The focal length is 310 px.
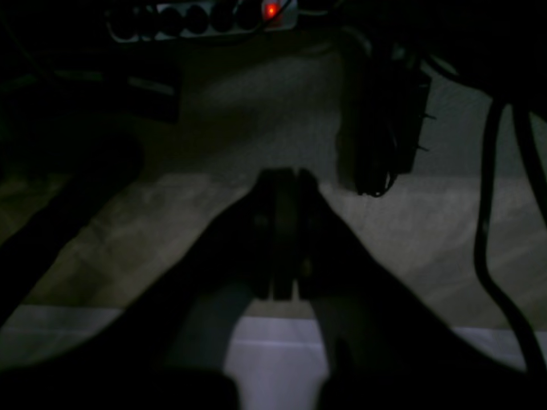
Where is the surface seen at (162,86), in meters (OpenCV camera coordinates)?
(-0.217, -0.232, 0.609)

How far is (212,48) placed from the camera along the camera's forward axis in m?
0.600

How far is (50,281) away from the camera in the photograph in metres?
1.031

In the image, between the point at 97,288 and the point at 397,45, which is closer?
the point at 397,45

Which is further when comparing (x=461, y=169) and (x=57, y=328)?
(x=57, y=328)

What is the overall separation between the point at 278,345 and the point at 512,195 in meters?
0.784

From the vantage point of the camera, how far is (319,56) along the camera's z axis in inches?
23.43

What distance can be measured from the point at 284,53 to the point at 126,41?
27.7 centimetres

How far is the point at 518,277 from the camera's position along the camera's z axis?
3.028 ft

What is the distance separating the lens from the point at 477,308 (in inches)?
39.52

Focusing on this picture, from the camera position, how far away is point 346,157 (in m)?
0.710

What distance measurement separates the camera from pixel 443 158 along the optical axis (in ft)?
2.316

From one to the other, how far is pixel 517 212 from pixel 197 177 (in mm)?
829

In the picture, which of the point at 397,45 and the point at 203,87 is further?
the point at 203,87

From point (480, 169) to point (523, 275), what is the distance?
450 mm

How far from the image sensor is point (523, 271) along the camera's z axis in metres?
0.906

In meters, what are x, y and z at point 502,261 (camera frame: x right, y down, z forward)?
(0.672, 0.165, 0.888)
